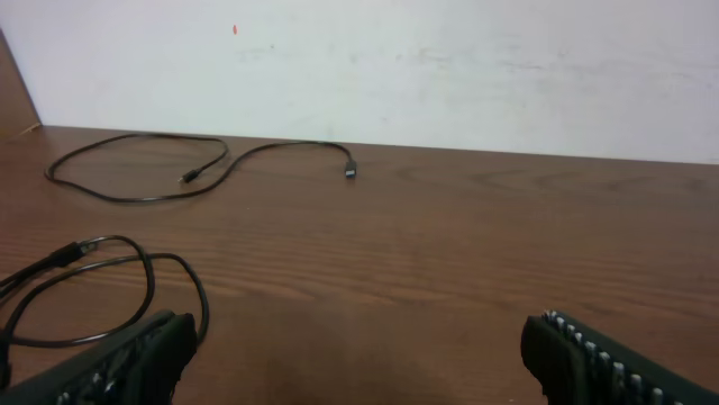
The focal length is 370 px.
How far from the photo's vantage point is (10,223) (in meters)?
0.387

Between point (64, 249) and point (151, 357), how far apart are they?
357 mm

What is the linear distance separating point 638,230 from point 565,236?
0.105 meters

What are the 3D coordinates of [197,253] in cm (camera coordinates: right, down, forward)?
(-16.4, 5.0, 36.1)

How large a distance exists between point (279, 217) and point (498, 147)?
391 millimetres

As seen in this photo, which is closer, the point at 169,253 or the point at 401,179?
the point at 169,253

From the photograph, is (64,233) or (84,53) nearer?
(64,233)

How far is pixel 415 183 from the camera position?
1.661ft

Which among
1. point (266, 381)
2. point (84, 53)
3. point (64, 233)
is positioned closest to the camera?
point (266, 381)

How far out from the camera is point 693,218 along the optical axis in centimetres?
46.7

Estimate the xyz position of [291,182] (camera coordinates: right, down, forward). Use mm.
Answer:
(-95, -27, 492)

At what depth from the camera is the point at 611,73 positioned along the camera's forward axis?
546 millimetres

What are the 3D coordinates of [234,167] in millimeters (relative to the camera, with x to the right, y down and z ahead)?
(-183, -51, 522)

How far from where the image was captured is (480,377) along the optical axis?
0.264 meters

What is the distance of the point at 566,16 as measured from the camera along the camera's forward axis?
51.0 cm

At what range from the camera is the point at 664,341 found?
0.300m

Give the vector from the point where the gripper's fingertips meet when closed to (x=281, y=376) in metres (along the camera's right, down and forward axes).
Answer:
(-0.056, 0.089, 0.162)

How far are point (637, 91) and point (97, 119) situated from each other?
34.40 inches

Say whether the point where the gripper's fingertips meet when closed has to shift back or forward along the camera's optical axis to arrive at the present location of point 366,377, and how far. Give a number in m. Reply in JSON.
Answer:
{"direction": "forward", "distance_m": 0.164}

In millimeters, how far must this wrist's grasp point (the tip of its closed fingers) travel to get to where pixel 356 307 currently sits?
226

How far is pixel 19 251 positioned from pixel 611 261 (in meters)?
0.599

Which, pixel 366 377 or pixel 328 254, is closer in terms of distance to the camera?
pixel 366 377

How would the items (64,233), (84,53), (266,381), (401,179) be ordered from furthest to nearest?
1. (84,53)
2. (401,179)
3. (64,233)
4. (266,381)

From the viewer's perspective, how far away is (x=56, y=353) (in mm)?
262

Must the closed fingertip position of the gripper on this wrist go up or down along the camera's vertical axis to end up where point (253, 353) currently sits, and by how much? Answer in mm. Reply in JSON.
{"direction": "down", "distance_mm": 78}

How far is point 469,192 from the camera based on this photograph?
0.492 m

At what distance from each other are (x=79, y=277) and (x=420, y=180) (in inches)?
15.76
